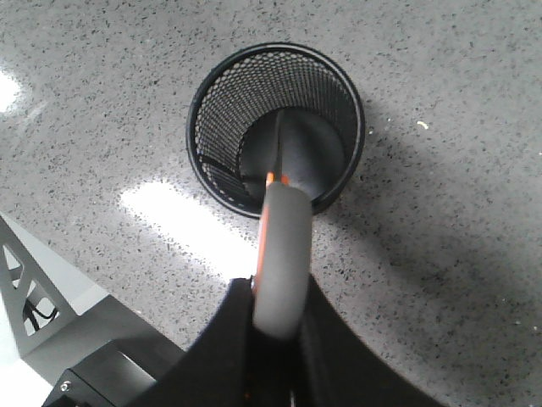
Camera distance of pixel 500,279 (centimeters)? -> 27.5 cm
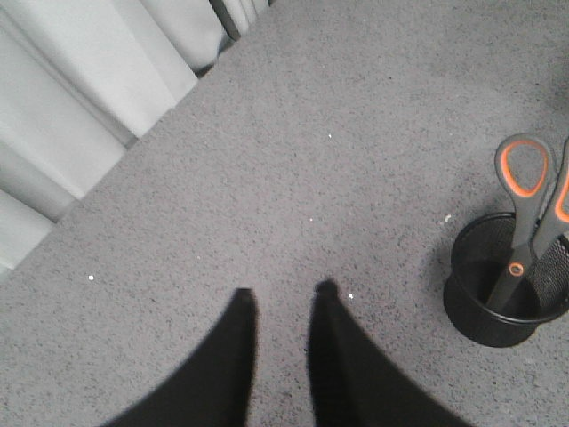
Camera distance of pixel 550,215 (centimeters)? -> 30.4 cm
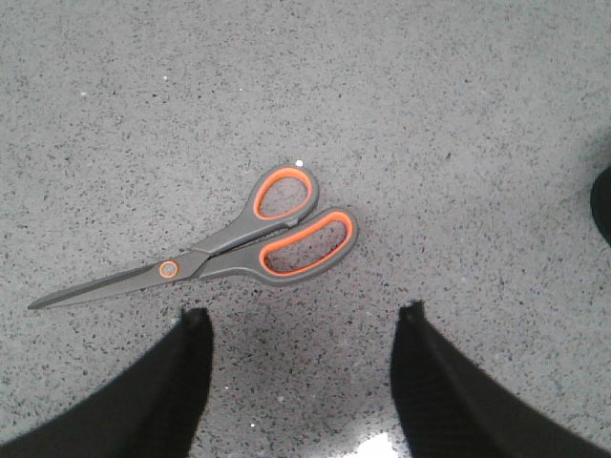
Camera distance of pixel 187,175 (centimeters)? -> 32.1 cm
